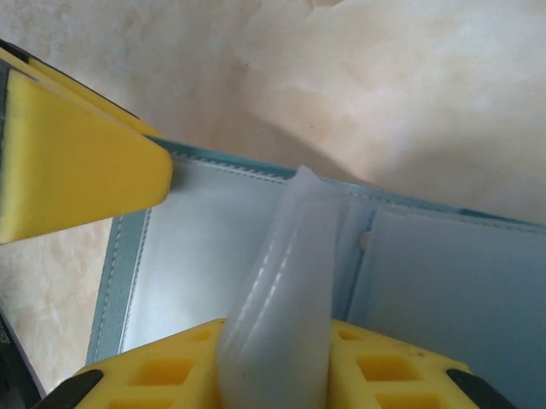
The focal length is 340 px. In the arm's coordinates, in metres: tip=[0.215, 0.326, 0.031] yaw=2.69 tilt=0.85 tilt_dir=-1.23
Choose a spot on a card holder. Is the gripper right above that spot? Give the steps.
Card holder: at (197, 247)
Where the gripper would land: (316, 321)
Offset right in the image ≈ -0.028 m
Offset up in the image ≈ 0.024 m
Image right, in the arm's axes = (cos(yaw), sin(yaw)) = (cos(2.69), sin(2.69)) = (-0.900, 0.436)
Image up, in the arm's axes = (-sin(yaw), cos(yaw)) = (-0.436, -0.900)
Move = offset right * image right + offset up * image up = -0.028 * (-0.900, 0.436) + 0.024 * (-0.436, -0.900) = (0.015, -0.034) m
Target = tip + move = (0.215, 0.326) + (0.015, -0.034) = (0.230, 0.292) m
Distance to move = sqrt(0.015^2 + (-0.034)^2) = 0.037 m
Lined up (within 0.02 m)? 0.037 >= 0.02, so no
